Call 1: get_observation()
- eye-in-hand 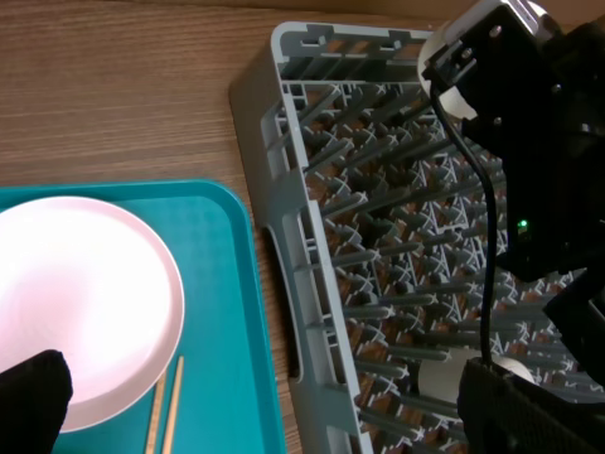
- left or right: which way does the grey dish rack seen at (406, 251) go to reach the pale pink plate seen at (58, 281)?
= left
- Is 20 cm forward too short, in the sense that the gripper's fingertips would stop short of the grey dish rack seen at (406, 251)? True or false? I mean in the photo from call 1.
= True
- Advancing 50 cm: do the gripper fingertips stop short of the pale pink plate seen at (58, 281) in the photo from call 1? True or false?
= False
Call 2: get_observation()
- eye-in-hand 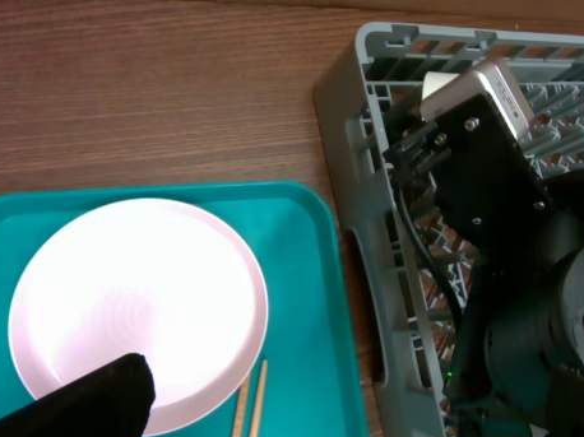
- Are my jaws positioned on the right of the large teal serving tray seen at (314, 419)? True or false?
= True
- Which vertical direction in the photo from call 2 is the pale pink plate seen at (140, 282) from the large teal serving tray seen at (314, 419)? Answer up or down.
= up
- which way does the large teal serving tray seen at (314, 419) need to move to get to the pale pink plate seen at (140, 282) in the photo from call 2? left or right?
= left
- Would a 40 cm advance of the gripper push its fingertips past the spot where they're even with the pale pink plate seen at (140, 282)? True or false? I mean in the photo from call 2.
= True
